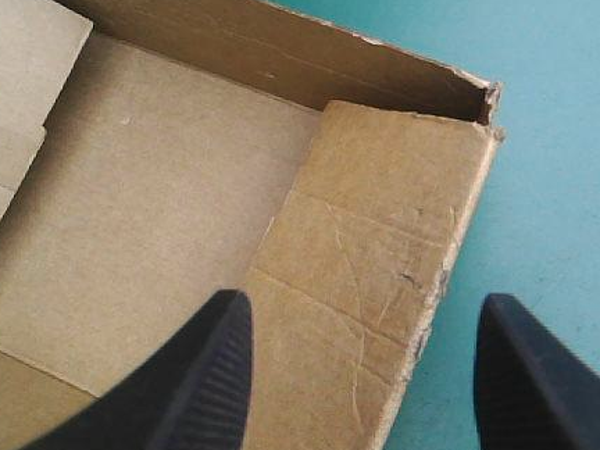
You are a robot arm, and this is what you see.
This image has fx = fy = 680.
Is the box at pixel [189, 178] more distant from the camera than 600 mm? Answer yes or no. no
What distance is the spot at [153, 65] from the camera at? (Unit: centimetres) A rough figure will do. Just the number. 36
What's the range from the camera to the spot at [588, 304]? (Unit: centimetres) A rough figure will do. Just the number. 32
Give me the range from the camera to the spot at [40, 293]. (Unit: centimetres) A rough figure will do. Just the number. 36
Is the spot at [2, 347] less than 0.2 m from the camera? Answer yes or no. no
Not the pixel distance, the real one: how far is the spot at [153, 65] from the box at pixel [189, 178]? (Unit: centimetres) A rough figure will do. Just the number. 6
